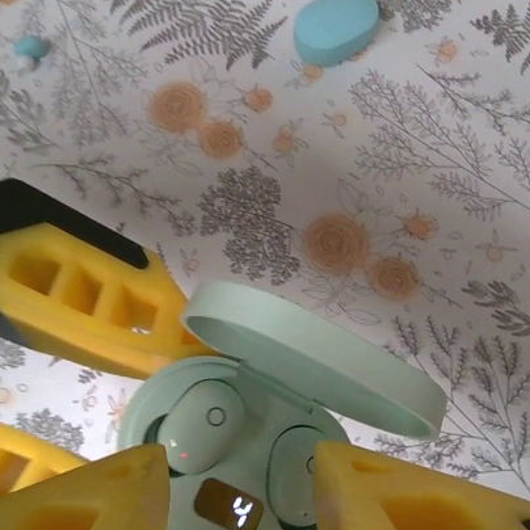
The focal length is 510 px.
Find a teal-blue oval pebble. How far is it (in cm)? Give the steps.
Position in the image: (336, 22)
Opposite edges: (296, 47), (378, 5)
Size in the image = sqrt((378 - 296)**2 + (47 - 5)**2) = 92 px
Actual size ~ 6.1 cm
Depth = focal length * actual size / size in the image = 510 * 6.1 / 92 = 33.8 cm
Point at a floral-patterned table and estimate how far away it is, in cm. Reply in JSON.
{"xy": [493, 152], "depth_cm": 33.4}
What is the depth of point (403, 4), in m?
0.368
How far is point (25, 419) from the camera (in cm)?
31.3
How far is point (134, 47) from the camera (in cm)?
37.7
